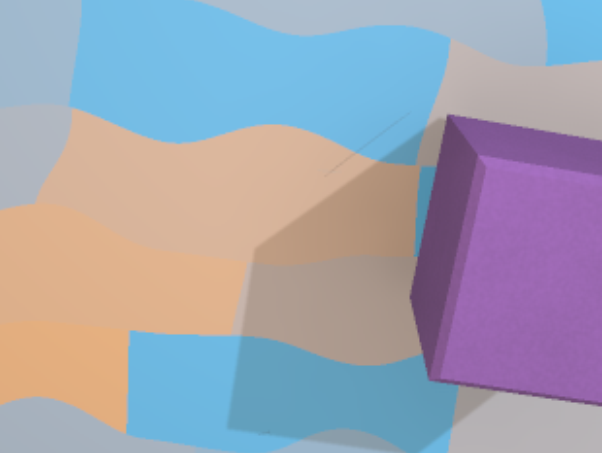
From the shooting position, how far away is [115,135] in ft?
0.517

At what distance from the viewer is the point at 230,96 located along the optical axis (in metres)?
0.154

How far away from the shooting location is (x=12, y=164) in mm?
160

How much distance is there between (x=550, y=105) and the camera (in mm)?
153

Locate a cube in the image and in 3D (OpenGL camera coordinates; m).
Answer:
(554,265), at (0.038, -0.006, -0.124)

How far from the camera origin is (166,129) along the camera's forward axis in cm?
15.7

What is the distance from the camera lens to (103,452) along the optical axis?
0.583 ft

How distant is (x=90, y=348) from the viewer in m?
0.171

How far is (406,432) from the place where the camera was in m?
0.174
